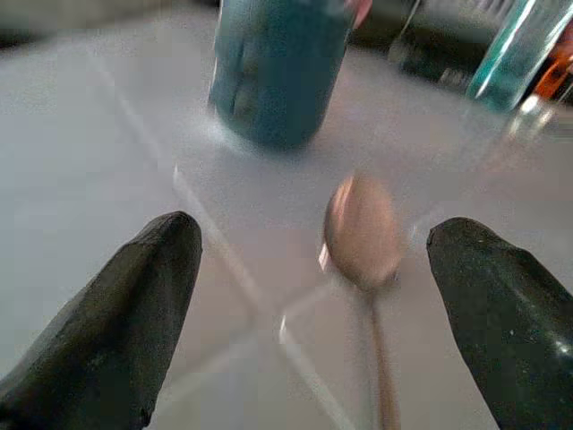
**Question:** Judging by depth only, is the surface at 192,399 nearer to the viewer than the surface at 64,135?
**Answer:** Yes

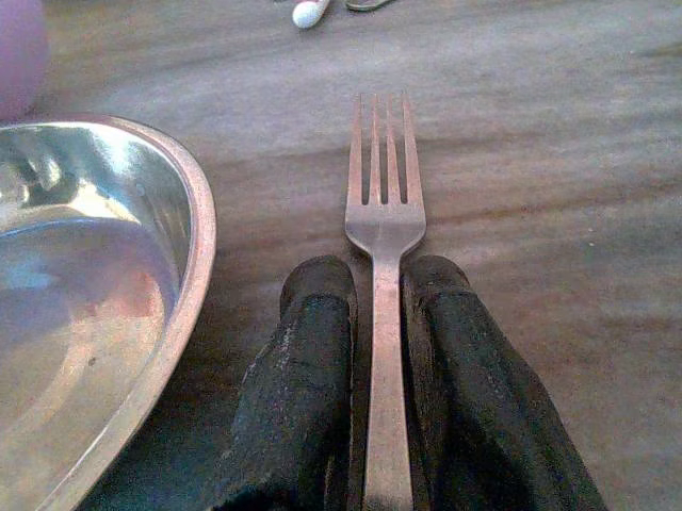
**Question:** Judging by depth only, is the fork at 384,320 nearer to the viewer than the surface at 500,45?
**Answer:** Yes

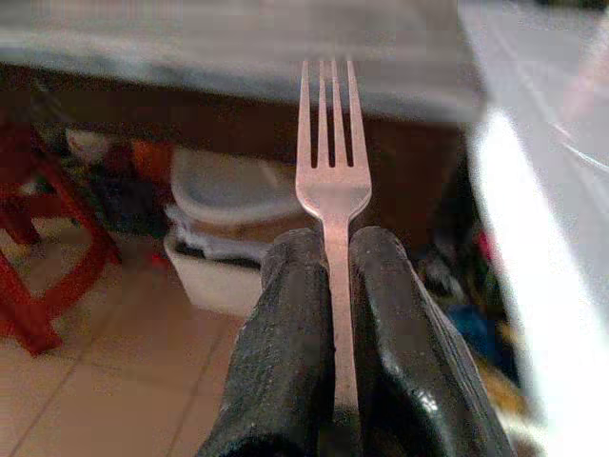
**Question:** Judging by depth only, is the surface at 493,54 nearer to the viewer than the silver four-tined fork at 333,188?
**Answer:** No

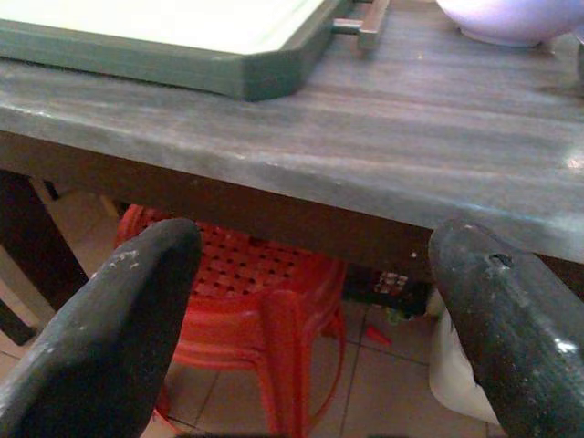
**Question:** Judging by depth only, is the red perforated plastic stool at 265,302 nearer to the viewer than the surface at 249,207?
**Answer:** No

